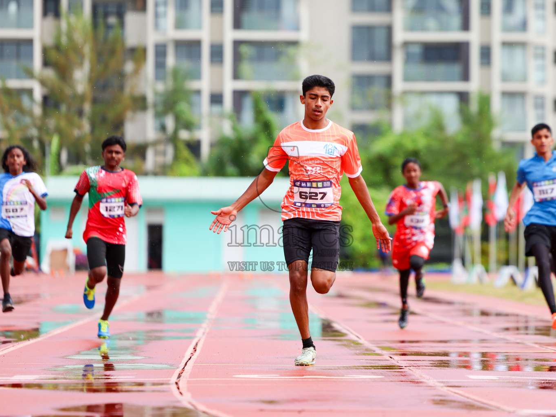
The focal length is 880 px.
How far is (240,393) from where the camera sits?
529 centimetres

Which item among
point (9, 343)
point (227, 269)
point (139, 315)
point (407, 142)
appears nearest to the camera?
point (9, 343)

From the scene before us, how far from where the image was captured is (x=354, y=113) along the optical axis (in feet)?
186

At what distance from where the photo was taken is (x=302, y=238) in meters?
6.79

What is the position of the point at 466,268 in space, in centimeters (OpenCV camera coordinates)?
(892, 287, 4163)

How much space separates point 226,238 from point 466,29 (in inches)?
921

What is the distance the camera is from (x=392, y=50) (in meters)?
56.5

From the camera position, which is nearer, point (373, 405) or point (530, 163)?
point (373, 405)

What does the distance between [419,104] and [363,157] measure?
6.17 m

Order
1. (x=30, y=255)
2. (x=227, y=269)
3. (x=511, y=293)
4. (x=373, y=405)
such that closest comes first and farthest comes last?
(x=373, y=405) < (x=511, y=293) < (x=30, y=255) < (x=227, y=269)

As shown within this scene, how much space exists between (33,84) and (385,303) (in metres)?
45.3

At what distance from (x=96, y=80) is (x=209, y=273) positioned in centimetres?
2117

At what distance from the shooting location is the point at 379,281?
102 feet

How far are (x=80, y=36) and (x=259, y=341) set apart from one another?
162ft

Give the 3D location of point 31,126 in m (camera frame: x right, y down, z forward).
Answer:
(-15.14, -5.03, 54.44)

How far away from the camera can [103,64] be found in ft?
181

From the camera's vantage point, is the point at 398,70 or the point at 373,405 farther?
the point at 398,70

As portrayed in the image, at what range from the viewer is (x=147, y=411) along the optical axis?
4623mm

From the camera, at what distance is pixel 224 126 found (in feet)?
179

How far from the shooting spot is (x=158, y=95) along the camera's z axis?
55.4 metres

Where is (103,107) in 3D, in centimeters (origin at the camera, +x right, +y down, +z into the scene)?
(-1073, -622, 5425)

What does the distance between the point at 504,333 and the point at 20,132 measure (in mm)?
48449

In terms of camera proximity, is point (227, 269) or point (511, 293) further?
point (227, 269)
